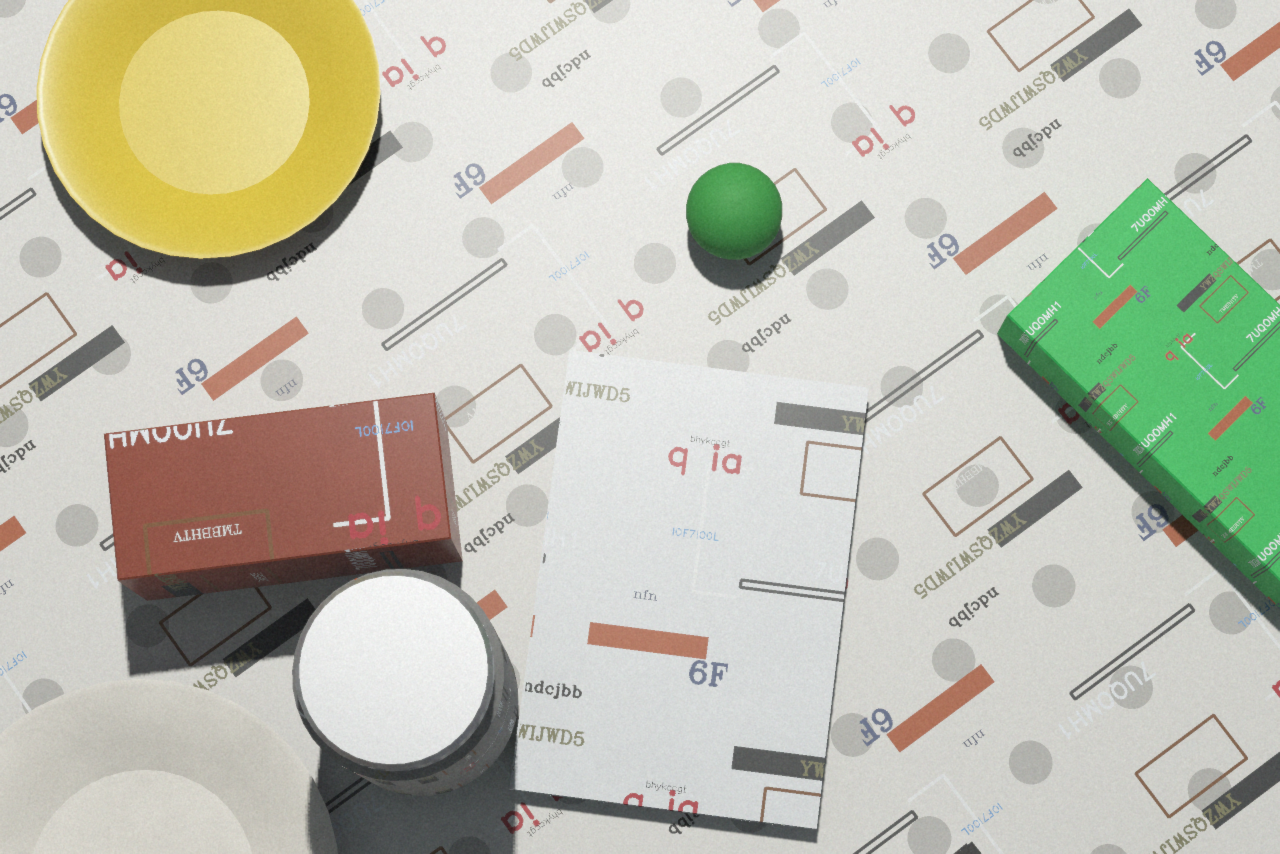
<question>How far does the book at (690,590) sit from the jar at (405,682) (meters)?</question>
<answer>0.18</answer>
<question>Determine the distance from the box at (282,497) to the plate at (207,116). (in meters)</question>
<answer>0.20</answer>
<question>Report the depth value at the box at (282,497). (in meters)</question>
<answer>1.19</answer>
<question>Answer this for the image: the jar at (405,682) closer to the camera than the plate at (207,116)? (Y/N)</question>
<answer>Y</answer>
